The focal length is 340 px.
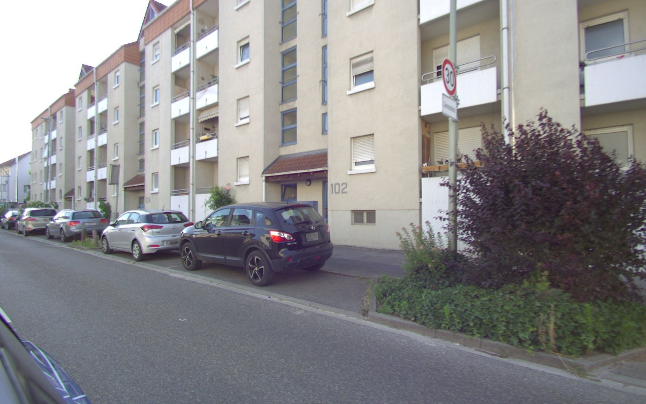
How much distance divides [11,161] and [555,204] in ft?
338

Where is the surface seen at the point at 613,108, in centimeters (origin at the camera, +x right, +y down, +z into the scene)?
(707, -216, 803)

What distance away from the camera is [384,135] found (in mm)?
10851

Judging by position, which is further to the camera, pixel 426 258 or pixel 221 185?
pixel 221 185

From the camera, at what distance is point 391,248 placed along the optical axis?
1064 cm

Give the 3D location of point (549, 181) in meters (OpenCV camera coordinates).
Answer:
(2.93, -0.24, 4.23)

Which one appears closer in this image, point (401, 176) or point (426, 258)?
point (426, 258)

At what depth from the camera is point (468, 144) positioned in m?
10.5

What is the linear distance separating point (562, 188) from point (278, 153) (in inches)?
495

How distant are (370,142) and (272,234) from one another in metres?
6.32

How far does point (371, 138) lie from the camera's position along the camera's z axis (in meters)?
11.3

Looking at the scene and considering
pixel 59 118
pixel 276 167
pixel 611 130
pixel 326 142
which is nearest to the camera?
pixel 611 130

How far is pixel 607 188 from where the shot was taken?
3.77 metres

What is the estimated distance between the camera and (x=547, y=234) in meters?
3.94

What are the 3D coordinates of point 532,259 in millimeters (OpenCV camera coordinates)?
(2661, 706, 4163)

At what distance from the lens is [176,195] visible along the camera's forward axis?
21.2 m

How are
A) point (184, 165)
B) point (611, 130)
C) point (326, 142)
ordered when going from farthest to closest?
point (184, 165) → point (326, 142) → point (611, 130)

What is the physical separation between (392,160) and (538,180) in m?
6.24

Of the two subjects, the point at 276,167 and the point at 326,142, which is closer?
the point at 326,142

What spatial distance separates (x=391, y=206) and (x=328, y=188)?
8.50ft

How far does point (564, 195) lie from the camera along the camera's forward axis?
385cm

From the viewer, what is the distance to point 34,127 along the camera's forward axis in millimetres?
44609

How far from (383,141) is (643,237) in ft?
25.2
